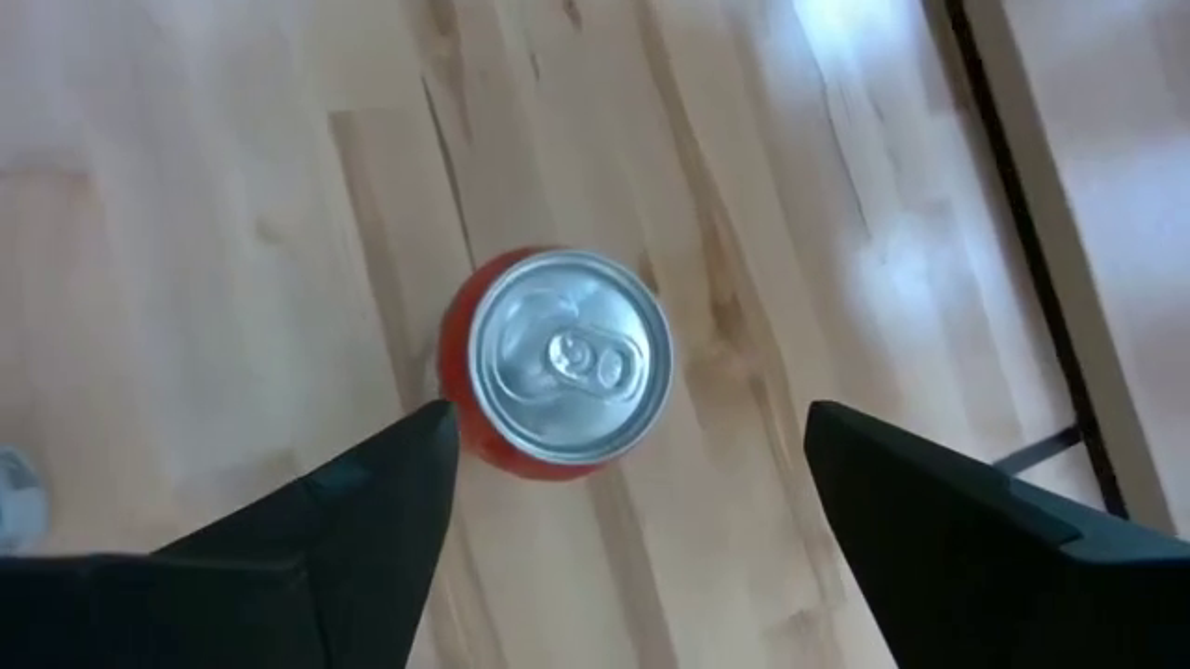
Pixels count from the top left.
1. Could you tell me the width of the can at (555, 344)?
A. 60 millimetres
B. 30 millimetres
A.
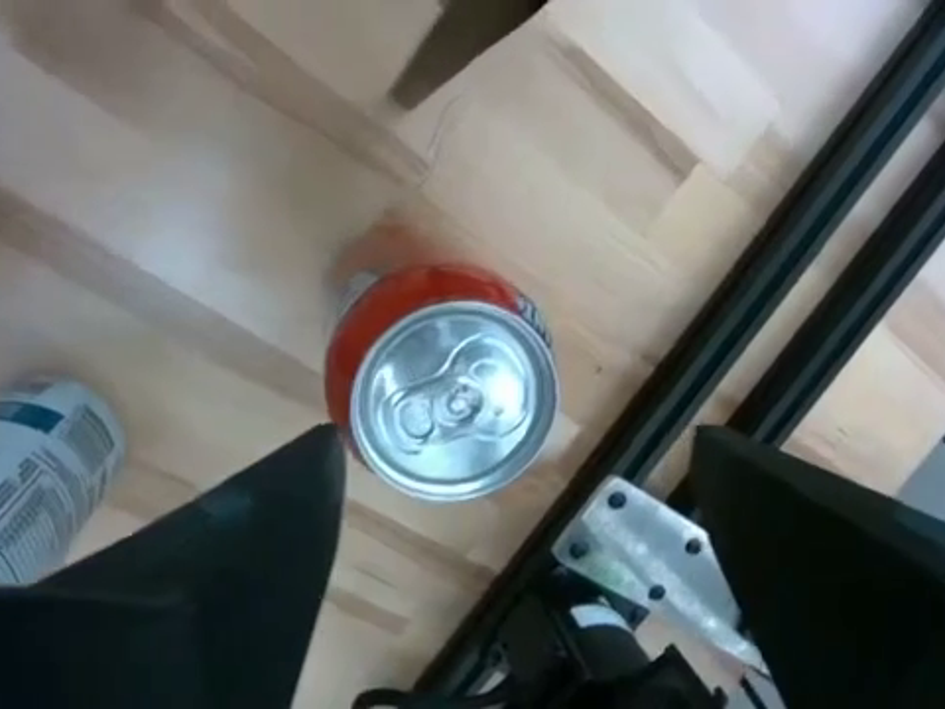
2. Could you tell me the width of the orange can at (441, 373)?
A. 40 millimetres
B. 64 millimetres
B.
